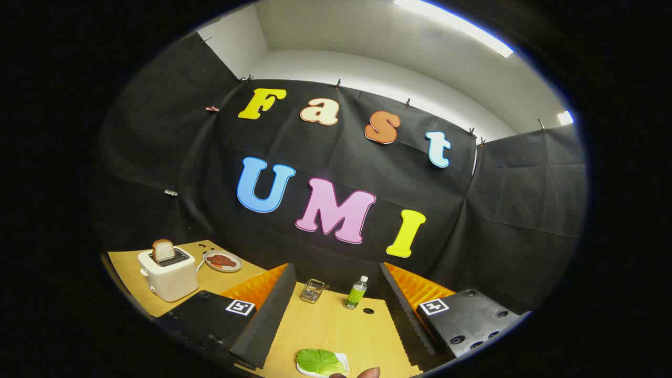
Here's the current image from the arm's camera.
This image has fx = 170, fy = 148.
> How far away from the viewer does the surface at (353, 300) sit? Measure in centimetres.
60.1 centimetres
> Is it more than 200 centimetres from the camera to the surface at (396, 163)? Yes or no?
no
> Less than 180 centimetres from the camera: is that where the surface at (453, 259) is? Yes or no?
yes
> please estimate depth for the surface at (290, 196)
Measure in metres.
0.853 metres
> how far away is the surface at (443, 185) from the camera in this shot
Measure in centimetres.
84.7 centimetres
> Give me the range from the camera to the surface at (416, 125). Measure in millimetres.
879 millimetres
